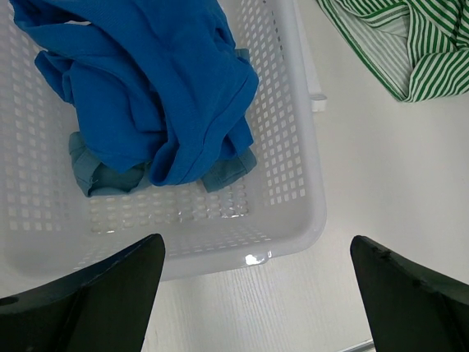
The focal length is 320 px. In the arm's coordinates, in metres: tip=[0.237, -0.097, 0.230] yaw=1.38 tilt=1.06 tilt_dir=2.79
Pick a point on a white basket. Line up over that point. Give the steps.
White basket: pixel (55, 230)
Where the gripper would land: (220, 245)
Error right in the picture ≈ -0.143 m
Error up in the picture ≈ 0.011 m
Picture right, in the arm's axes = (cos(yaw), sin(yaw)) = (cos(1.38), sin(1.38)) = (0.190, 0.982)
Picture up, in the arm's axes = (-sin(yaw), cos(yaw)) = (-0.982, 0.190)
Move = error right · picture right + error up · picture up = -0.143 · (0.190, 0.982) + 0.011 · (-0.982, 0.190) = (-0.038, -0.138) m
New position = tip + move = (0.237, -0.097) + (-0.038, -0.138) = (0.199, -0.235) m
Length of the move = √((-0.038)² + (-0.138)²) = 0.143 m
Lined up to begin with (within 0.02 m)? 0.143 ≥ 0.02, so no
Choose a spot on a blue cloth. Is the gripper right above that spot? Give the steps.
Blue cloth: pixel (159, 88)
Where the gripper would land: (220, 245)
Error right in the picture ≈ -0.057 m
Error up in the picture ≈ 0.127 m
Picture right, in the arm's axes = (cos(yaw), sin(yaw)) = (cos(1.38), sin(1.38)) = (0.190, 0.982)
Picture up, in the arm's axes = (-sin(yaw), cos(yaw)) = (-0.982, 0.190)
Move = error right · picture right + error up · picture up = -0.057 · (0.190, 0.982) + 0.127 · (-0.982, 0.190) = (-0.136, -0.032) m
New position = tip + move = (0.237, -0.097) + (-0.136, -0.032) = (0.101, -0.129) m
Length of the move = √((-0.136)² + (-0.032)²) = 0.140 m
Lined up (within 0.02 m)? 0.140 ≥ 0.02, so no
